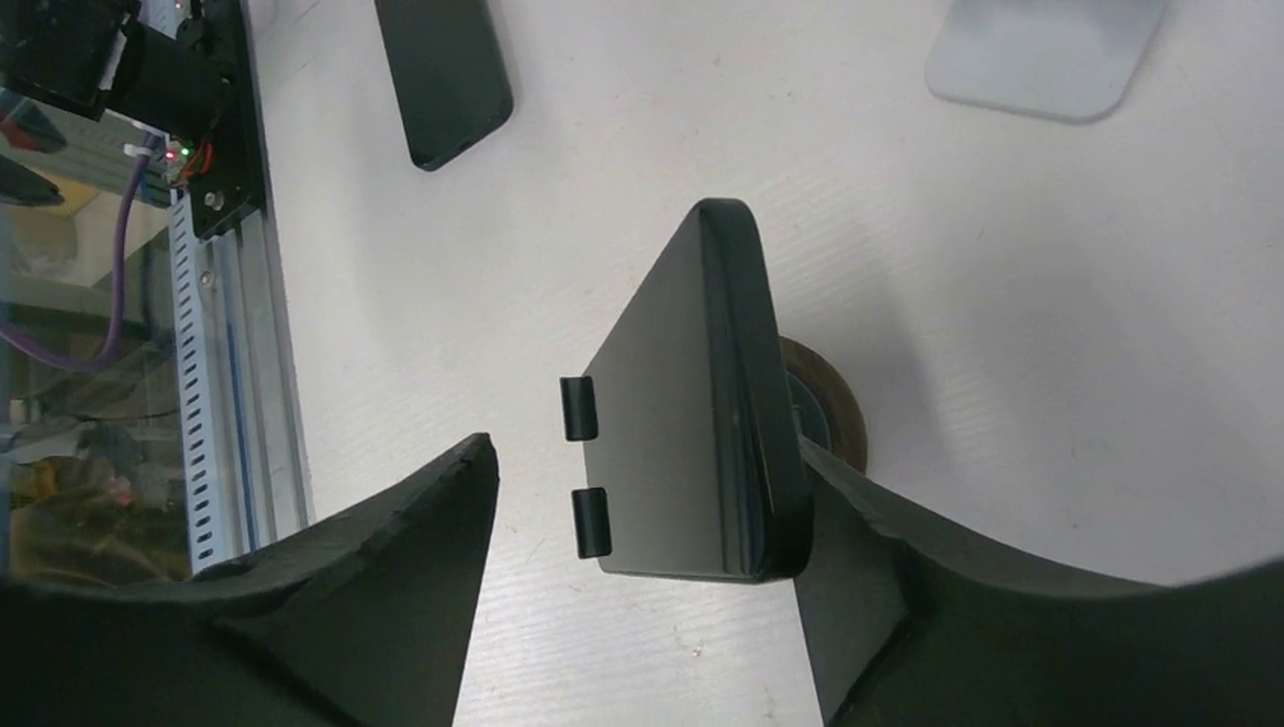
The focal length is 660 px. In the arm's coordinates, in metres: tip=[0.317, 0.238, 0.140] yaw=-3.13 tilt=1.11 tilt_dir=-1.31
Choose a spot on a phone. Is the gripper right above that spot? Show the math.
Phone: pixel (451, 87)
Spot straight below the gripper: (655, 449)
Offset right in the image ≈ -0.176 m
Offset up in the image ≈ 0.210 m
Image right, in the arm's axes = (cos(yaw), sin(yaw)) = (cos(-3.13), sin(-3.13)) = (-1.000, -0.012)
Image up, in the arm's axes = (-sin(yaw), cos(yaw)) = (0.012, -1.000)
Move = offset right × image right + offset up × image up = -0.176 × (-1.000, -0.012) + 0.210 × (0.012, -1.000) = (0.179, -0.208) m
Target = tip + move = (0.317, 0.238) + (0.179, -0.208) = (0.496, 0.030) m
Distance to move = √(0.179² + (-0.208)²) = 0.274 m
Lined up (within 0.02 m)? 0.274 ≥ 0.02, so no
